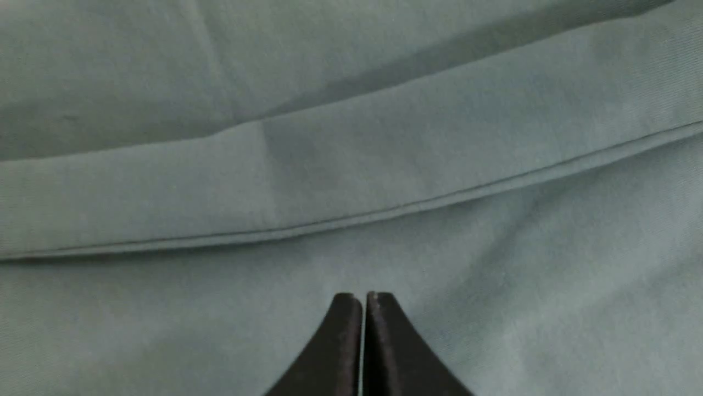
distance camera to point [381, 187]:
17.4 cm
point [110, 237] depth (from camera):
16.4 cm
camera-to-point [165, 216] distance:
16.7 cm
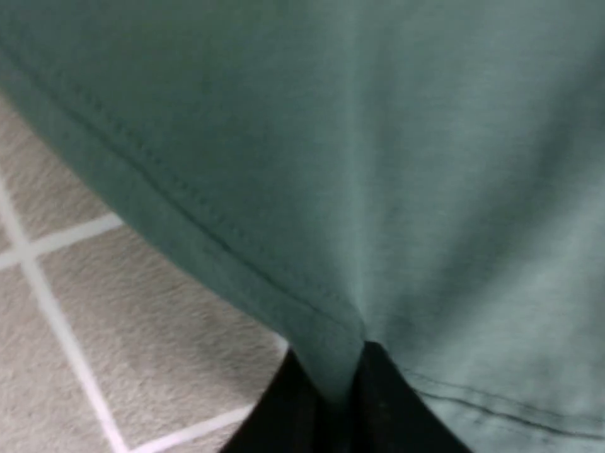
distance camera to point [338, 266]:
11.7 cm
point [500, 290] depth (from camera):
12.6 cm
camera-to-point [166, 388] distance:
11.9 cm
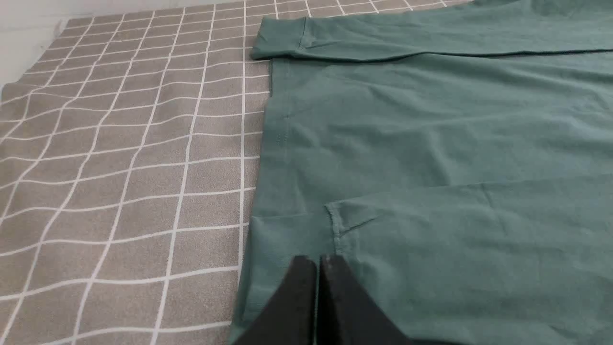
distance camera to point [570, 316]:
24.9 cm
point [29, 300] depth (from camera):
26.5 cm
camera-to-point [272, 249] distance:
29.1 cm
